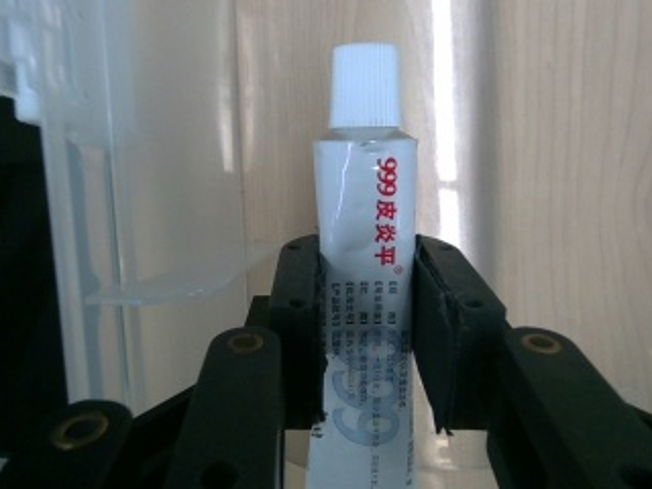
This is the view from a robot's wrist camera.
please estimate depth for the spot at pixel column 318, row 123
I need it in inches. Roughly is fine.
About 6 in.
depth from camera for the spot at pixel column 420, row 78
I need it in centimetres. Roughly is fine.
About 16 cm.
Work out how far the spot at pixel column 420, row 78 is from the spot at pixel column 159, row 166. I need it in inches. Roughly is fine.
About 4 in.
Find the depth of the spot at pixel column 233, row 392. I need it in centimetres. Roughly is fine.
About 6 cm.
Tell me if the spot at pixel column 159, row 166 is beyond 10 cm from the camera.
Yes.
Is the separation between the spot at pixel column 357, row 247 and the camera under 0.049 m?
No.
